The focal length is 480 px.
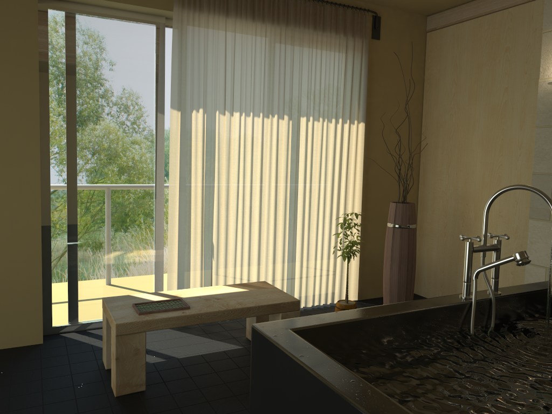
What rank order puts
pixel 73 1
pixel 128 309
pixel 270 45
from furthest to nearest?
pixel 270 45 > pixel 73 1 > pixel 128 309

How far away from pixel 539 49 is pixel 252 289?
2.72 metres

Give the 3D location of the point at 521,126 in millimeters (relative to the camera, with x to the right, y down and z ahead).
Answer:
(1877, -560, 3653)

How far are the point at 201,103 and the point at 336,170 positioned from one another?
1.30 m

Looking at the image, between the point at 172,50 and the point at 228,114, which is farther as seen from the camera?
the point at 228,114

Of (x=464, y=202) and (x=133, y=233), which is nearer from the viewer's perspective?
(x=133, y=233)

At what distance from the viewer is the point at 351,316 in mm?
1643

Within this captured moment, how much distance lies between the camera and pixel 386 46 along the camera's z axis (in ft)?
14.1

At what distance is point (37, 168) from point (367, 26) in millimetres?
2882

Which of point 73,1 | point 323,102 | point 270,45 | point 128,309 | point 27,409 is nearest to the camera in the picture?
point 27,409

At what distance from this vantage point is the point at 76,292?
3.46 metres

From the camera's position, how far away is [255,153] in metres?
3.77

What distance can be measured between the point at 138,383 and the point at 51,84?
2064 millimetres

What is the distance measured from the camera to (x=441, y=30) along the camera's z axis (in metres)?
4.35

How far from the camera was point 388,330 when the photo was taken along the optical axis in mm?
1682

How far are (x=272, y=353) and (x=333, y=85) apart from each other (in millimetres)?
3050

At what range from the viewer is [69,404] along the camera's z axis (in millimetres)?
2450

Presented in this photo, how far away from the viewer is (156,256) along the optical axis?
3686 mm

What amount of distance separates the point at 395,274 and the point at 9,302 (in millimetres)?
2679

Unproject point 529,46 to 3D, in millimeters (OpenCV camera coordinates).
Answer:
(1901, -1151, 3582)

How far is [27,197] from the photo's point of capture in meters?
3.11

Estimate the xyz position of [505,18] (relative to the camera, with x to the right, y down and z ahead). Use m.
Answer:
(1.81, -1.43, 3.76)

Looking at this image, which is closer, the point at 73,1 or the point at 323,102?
the point at 73,1
